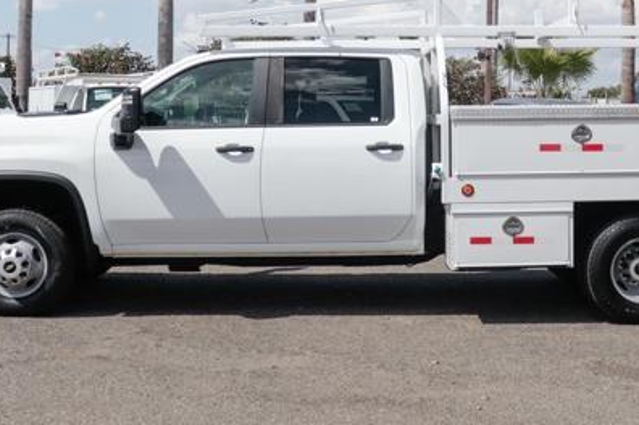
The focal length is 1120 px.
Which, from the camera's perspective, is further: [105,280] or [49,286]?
[105,280]

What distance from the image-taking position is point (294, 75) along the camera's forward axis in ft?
26.4

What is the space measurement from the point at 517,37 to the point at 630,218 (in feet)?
5.31

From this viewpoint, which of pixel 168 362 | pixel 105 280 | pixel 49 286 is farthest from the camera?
pixel 105 280

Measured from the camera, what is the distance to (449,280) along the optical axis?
9895 millimetres

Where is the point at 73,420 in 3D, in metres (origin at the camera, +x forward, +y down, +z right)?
(5.70, 1.03, -1.22)

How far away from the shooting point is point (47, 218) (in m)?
8.22

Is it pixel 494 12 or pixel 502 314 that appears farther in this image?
pixel 494 12

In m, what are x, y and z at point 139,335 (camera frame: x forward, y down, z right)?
(7.71, 0.83, -1.21)

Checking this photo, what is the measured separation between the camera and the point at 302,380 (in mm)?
6445

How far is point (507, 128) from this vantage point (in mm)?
7645

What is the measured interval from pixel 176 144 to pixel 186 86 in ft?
1.45

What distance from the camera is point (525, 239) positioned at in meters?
7.72

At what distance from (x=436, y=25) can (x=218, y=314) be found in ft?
8.80

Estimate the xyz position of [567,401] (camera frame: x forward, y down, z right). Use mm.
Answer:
(5923, 1003, 1314)

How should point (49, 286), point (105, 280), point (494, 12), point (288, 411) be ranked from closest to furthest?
point (288, 411)
point (49, 286)
point (105, 280)
point (494, 12)

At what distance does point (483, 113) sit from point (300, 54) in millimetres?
1416

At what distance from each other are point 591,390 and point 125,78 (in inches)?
660

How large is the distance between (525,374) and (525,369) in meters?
0.13

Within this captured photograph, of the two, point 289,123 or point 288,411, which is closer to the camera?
point 288,411

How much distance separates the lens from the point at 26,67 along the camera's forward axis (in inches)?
1095

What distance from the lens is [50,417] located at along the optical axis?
5.76 metres

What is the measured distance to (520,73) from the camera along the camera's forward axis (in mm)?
21623
